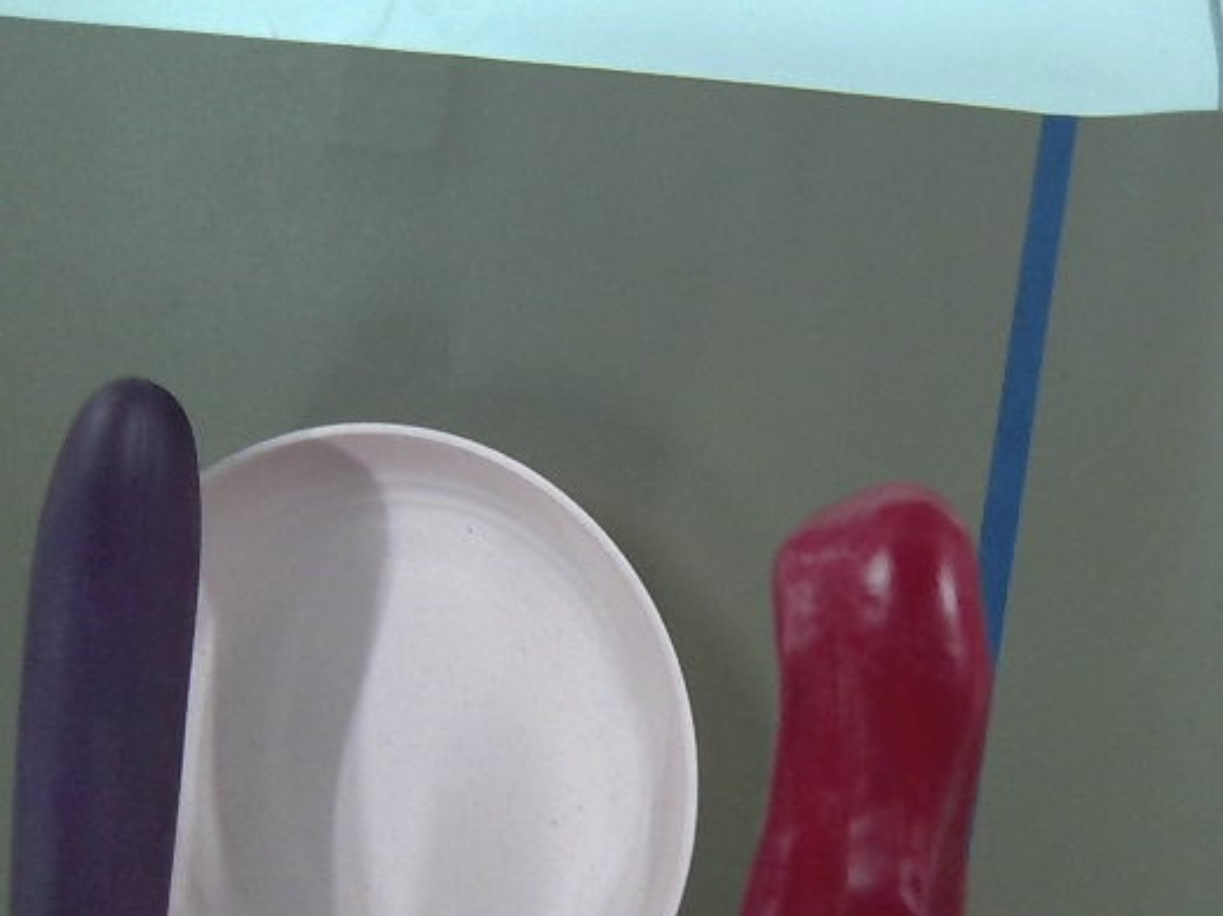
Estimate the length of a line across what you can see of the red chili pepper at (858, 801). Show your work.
Actual size ≈ 2.8 cm
Edges: (770, 793), (973, 812)
Size in the image = √((973 - 770)² + (812 - 793)²) = 204 px
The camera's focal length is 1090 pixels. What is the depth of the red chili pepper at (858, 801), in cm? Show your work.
Depth = focal length · actual size / size in the image = 1090 · 2.8 / 204 = 15.0 cm
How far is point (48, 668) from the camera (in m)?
0.282
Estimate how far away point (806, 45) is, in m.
0.442
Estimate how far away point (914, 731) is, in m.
0.143
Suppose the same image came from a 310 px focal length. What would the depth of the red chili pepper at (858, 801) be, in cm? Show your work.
Depth = focal length · actual size / size in the image = 310 · 2.8 / 204 = 4.3 cm
